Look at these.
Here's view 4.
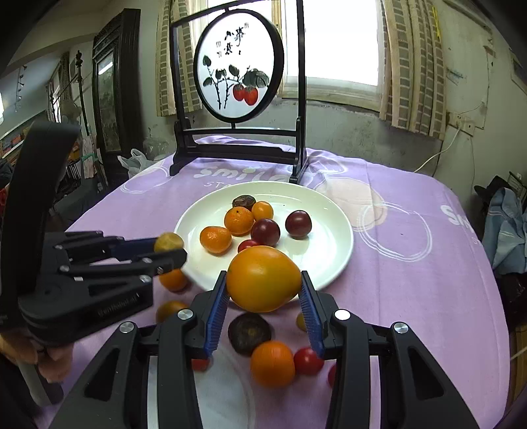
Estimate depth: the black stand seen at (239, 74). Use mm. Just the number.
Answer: 355
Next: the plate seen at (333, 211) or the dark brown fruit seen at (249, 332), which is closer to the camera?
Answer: dark brown fruit
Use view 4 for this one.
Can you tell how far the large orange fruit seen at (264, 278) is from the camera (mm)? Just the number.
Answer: 95
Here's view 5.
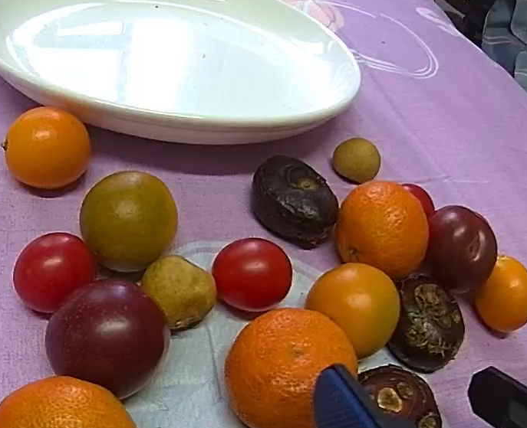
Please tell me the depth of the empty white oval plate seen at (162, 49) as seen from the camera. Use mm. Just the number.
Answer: 307
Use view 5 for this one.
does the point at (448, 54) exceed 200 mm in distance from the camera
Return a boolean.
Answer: True
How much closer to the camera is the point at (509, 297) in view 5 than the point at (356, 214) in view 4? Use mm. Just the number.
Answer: 125
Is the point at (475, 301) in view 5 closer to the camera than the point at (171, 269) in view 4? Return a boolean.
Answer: False
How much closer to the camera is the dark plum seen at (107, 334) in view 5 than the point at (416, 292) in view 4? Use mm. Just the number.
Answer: 79
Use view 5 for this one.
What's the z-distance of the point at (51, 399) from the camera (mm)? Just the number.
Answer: 103
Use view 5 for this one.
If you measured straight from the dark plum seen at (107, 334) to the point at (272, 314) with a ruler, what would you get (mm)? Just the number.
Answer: 55
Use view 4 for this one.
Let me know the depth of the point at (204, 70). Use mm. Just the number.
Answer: 404
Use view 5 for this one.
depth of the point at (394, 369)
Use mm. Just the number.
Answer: 168
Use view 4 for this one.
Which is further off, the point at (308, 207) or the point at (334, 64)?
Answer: point at (334, 64)
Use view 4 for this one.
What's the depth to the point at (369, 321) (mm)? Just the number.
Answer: 190
